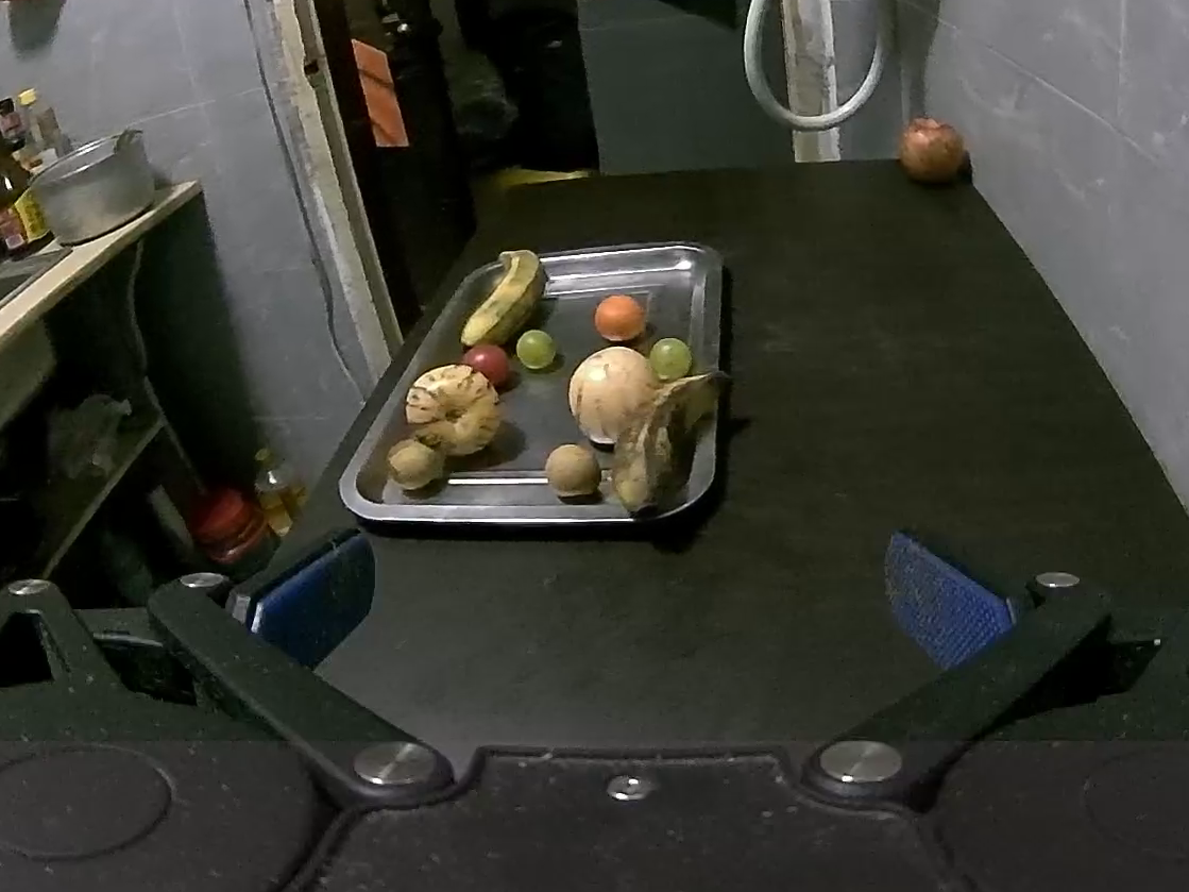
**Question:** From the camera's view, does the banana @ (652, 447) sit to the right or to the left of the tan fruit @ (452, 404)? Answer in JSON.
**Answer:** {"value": "right"}

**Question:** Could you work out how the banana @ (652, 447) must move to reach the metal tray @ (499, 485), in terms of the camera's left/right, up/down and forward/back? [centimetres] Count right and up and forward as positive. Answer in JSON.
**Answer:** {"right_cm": -8.3, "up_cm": -3.0, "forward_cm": 5.8}

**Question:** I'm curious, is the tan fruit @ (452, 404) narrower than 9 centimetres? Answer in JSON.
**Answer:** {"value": true}

